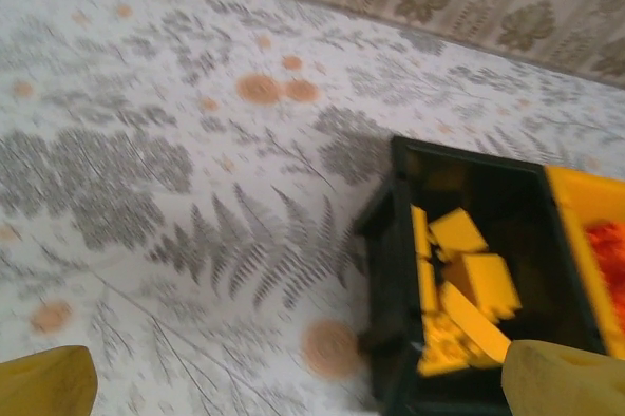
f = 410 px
| sideways and up-down TCP shift to the black bin near x=403, y=379 (meters) | right 0.056 and down 0.097 |
| forward gripper travel left to the black bin near x=403, y=379 (meters) | 0.082 |
| the yellow bricks near x=471, y=285 left-right offset from the jaws (meters) | right 0.123 |
| the yellow bricks near x=471, y=285 depth (from camera) (meters) | 0.284 |
